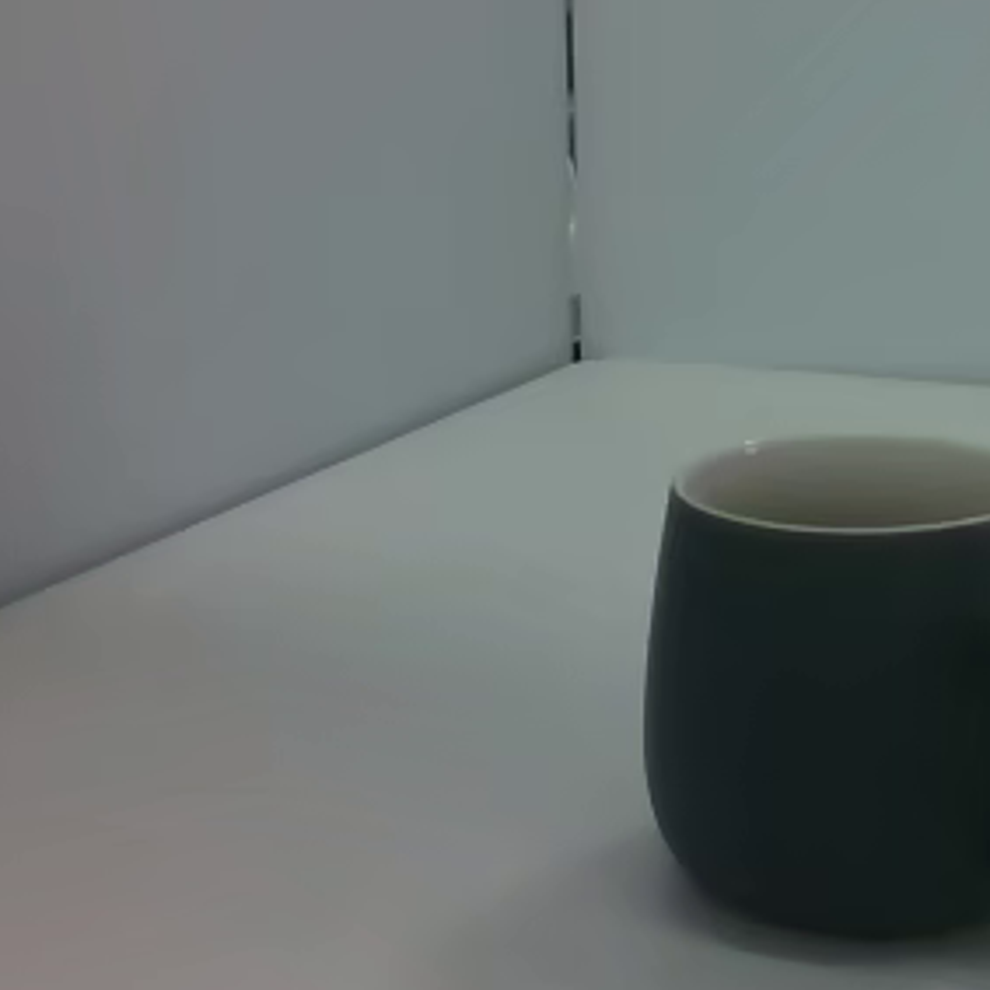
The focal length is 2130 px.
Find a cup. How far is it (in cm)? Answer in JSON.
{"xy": [869, 645], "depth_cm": 41.5}
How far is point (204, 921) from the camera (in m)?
0.451
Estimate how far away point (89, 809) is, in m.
0.508
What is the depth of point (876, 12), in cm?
89.1
